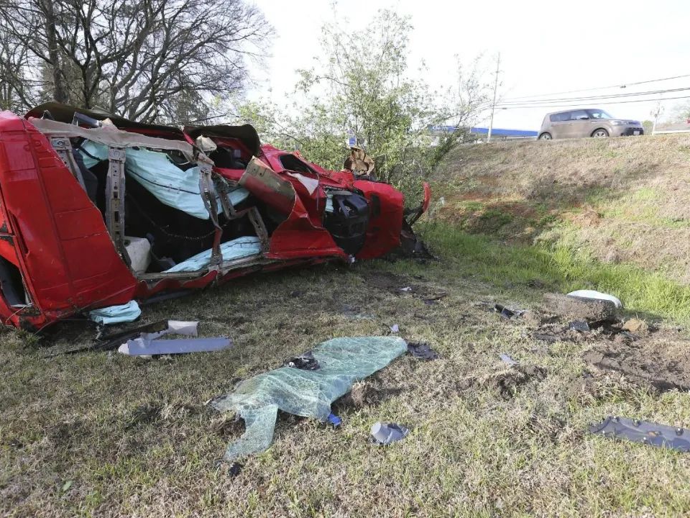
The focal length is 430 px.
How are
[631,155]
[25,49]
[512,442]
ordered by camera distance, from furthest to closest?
[25,49], [631,155], [512,442]

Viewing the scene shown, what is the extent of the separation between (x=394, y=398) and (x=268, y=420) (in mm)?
764

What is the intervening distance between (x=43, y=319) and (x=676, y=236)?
778 cm

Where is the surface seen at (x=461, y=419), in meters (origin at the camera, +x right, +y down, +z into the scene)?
(0.63, 0.87, 2.36)

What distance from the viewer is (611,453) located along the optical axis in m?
2.11

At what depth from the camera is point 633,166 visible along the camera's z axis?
9.42m

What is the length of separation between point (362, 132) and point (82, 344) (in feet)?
19.4

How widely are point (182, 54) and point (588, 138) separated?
42.1 ft

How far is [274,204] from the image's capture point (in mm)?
4667

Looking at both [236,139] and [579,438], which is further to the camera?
[236,139]

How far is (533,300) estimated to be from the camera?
487 centimetres

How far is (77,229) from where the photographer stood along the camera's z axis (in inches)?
124

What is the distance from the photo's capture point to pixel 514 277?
6.08 meters

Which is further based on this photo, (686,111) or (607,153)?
(686,111)

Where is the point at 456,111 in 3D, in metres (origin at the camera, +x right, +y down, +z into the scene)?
(2.05, -2.72, 8.01)

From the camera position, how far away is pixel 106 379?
267 centimetres

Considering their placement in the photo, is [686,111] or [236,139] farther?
[686,111]

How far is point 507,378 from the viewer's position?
8.95ft

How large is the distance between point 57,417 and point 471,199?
9.59 m

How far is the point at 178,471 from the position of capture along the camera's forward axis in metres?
1.93

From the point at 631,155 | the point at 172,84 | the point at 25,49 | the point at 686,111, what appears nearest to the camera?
the point at 631,155

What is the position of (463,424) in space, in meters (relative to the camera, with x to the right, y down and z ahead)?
(0.63, 0.88, 2.32)

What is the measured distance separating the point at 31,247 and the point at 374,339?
257cm
